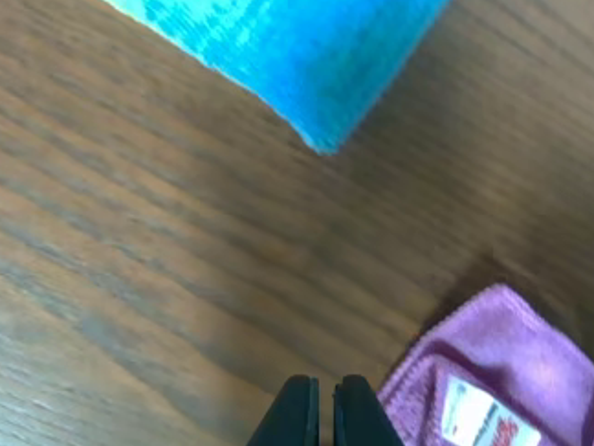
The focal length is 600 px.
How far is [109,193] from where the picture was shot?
0.203 metres

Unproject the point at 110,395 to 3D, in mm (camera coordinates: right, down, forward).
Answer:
(-58, 54, 193)

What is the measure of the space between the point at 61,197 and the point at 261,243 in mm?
68

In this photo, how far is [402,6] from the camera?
0.187 meters

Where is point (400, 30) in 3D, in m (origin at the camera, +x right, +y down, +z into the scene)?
(0.034, -0.062, 0.188)

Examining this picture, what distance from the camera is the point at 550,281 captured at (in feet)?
0.787

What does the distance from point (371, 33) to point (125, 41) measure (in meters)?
0.089

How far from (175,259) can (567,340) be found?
0.496ft

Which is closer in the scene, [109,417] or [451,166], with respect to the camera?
[109,417]

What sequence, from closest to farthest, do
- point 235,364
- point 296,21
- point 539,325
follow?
point 296,21
point 235,364
point 539,325

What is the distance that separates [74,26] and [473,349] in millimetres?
184

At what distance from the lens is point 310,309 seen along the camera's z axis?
0.213 meters

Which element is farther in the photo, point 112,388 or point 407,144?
point 407,144

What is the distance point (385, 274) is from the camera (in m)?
0.223

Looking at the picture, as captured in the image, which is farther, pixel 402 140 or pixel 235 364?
pixel 402 140

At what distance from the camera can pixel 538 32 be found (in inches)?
10.23

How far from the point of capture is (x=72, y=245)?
197mm

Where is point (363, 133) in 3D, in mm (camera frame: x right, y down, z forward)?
(26, -35, 230)

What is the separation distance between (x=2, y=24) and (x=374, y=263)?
154 mm

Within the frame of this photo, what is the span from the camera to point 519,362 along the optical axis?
220 mm

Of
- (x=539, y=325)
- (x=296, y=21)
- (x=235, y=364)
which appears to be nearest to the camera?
(x=296, y=21)

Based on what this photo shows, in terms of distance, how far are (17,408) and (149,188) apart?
0.079 m

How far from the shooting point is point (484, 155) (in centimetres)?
24.2
